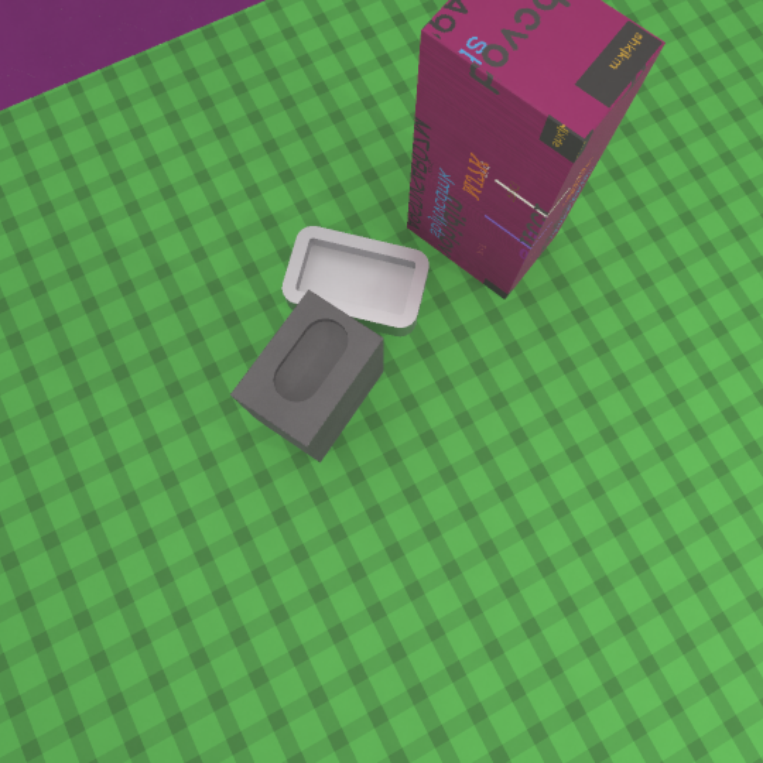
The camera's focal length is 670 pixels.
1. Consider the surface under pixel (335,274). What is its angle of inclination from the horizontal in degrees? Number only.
0
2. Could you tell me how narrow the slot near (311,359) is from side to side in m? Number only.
0.024
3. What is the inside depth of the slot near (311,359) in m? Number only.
0.005
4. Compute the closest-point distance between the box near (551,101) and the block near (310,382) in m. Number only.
0.086
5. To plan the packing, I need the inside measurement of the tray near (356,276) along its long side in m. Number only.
0.069
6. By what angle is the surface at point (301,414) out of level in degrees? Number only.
0
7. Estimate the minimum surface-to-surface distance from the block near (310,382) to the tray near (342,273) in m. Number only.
0.008
